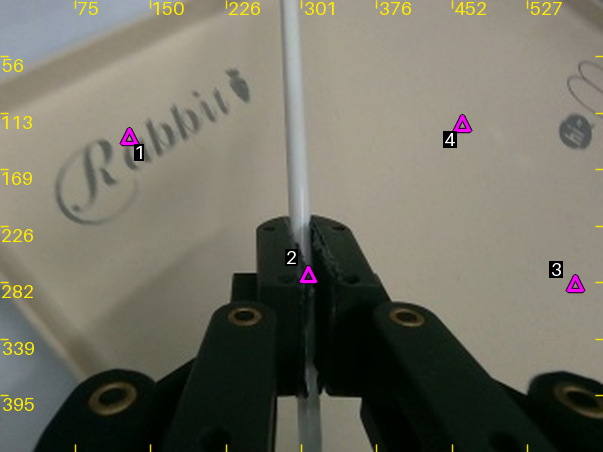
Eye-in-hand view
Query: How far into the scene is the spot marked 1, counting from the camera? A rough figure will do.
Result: About 0.17 m from the camera.
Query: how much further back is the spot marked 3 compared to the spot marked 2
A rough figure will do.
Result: By about 0.10 m.
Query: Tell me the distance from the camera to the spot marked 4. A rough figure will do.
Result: Estimated at 0.23 m.
